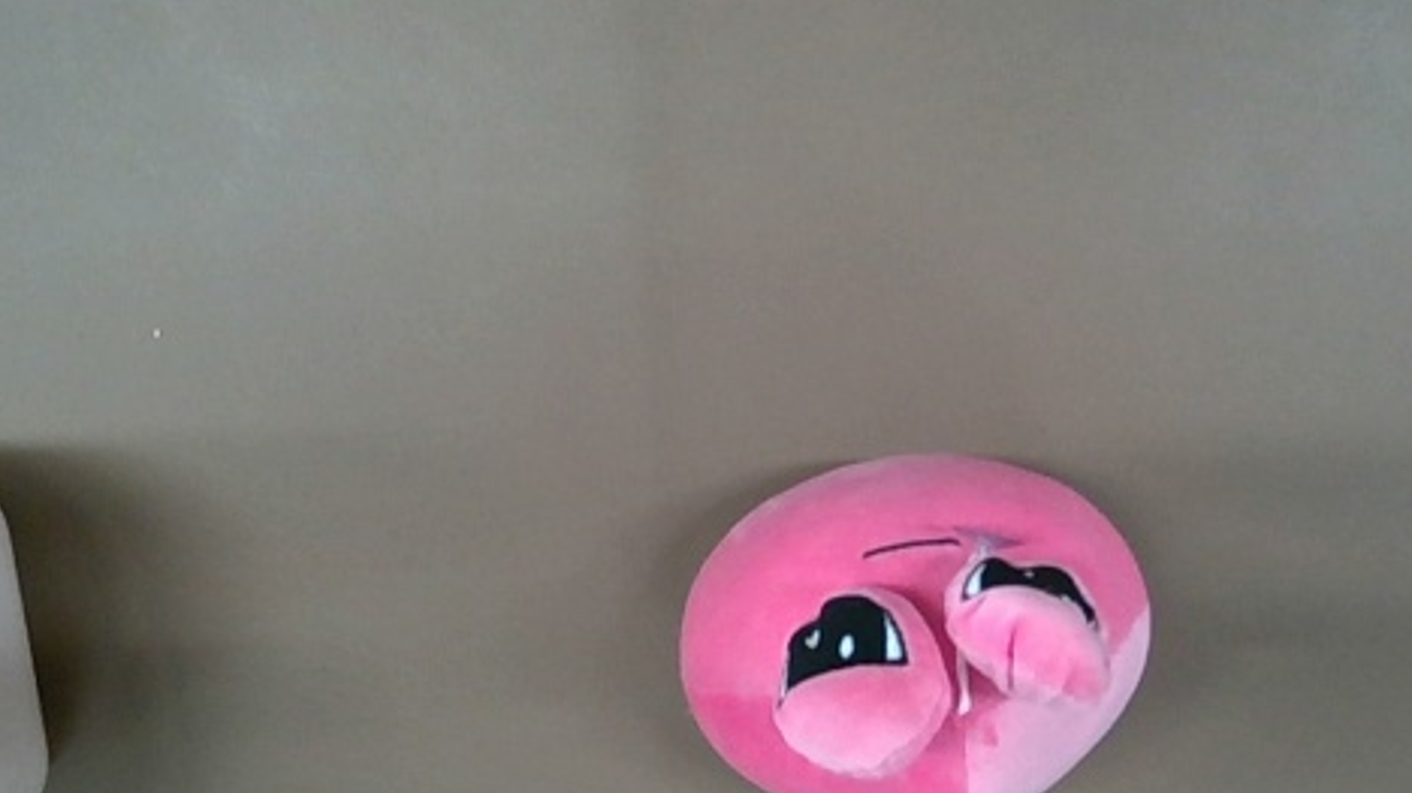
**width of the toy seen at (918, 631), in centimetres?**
16.6

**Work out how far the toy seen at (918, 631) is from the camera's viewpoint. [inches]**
14.4

